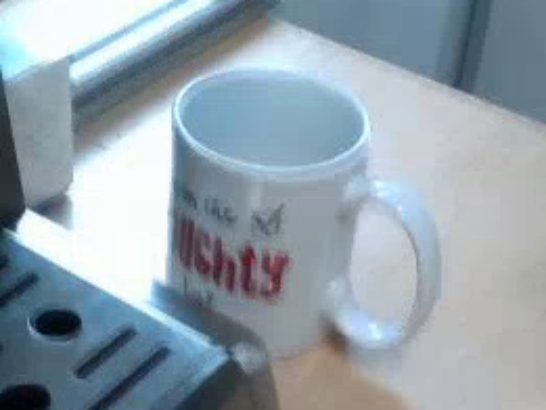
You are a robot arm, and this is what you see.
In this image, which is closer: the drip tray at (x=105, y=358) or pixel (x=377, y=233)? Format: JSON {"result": "drip tray at (x=105, y=358)"}
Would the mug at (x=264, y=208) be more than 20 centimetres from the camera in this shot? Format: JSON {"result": true}
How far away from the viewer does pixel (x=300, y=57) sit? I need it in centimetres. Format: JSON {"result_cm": 75.0}
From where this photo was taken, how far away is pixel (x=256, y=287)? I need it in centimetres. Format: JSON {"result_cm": 51.3}
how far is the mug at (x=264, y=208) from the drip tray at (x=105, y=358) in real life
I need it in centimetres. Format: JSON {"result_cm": 8.9}
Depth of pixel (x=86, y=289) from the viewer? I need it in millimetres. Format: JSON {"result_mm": 473}
